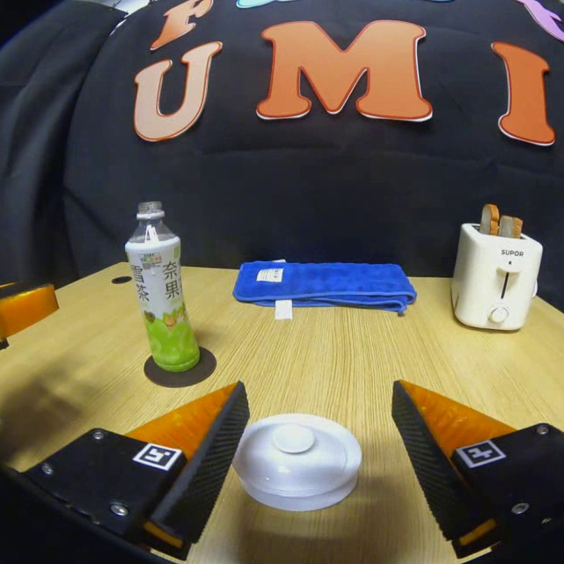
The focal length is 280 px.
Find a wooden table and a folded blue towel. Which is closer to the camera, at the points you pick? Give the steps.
Wooden table: at (455, 380), depth ~ 27.8 cm
Folded blue towel: at (323, 283), depth ~ 55.7 cm
Compare the depths: 27.8 < 55.7
Answer: wooden table
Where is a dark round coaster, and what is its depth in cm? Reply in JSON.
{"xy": [201, 371], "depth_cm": 29.3}
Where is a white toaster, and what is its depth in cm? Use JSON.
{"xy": [497, 279], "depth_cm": 36.5}
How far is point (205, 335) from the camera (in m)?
0.384
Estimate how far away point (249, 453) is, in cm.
13.1
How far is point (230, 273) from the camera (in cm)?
70.3
